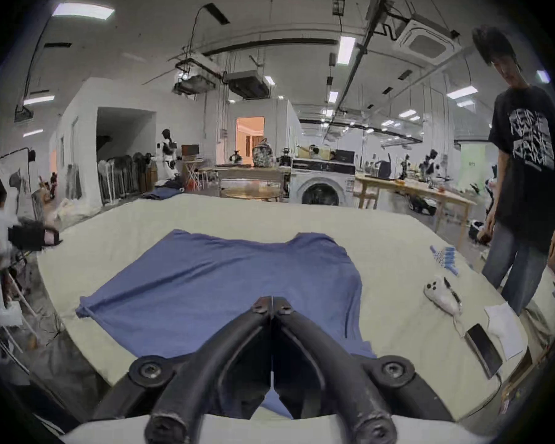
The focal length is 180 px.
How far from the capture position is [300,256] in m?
0.522

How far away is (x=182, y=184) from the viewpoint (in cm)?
363.5

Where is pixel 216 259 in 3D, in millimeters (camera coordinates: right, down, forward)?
(-181, 112, 495)

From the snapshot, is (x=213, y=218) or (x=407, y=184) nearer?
(x=213, y=218)

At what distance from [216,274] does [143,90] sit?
5.639 m

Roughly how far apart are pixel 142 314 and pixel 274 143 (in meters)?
6.574

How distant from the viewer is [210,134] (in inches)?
220.46

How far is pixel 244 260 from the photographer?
0.503 m

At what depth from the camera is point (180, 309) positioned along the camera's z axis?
311 mm

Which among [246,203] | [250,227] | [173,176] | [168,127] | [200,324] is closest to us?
[200,324]

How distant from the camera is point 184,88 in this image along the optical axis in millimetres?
4230

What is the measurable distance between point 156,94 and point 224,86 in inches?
105.61

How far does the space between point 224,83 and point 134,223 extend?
6.130m

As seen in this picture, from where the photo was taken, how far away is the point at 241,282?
41.6 cm

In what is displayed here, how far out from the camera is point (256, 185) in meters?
2.318

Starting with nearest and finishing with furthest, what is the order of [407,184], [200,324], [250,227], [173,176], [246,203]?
[200,324]
[250,227]
[246,203]
[407,184]
[173,176]

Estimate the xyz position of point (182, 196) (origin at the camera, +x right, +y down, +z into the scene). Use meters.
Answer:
(-0.705, -0.187, 1.167)

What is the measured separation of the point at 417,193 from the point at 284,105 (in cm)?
586.9

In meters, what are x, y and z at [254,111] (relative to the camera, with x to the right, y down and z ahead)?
(-0.853, -4.171, 5.735)

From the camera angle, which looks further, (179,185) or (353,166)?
(179,185)

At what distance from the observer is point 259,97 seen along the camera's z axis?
5418 mm

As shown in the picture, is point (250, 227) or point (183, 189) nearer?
point (250, 227)

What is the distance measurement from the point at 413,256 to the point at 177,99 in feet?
21.880
